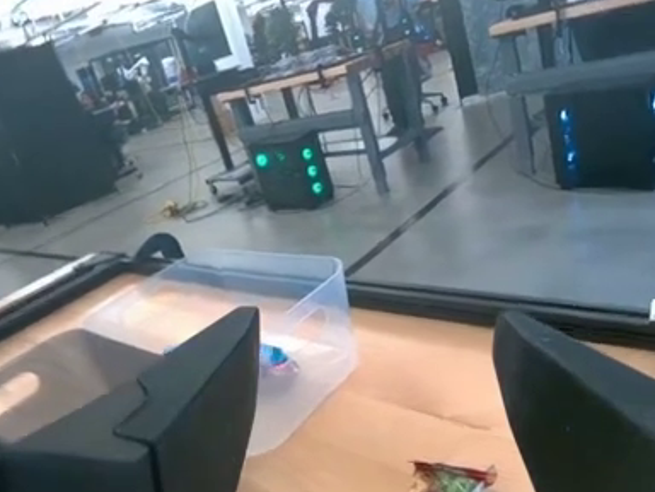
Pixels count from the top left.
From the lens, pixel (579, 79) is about 2.72 meters away.
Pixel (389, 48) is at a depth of 3.56 meters.
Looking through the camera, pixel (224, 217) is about 4.00 meters away.
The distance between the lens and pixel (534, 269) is 2.22 meters.
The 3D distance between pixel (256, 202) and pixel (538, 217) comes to 2.11 meters.
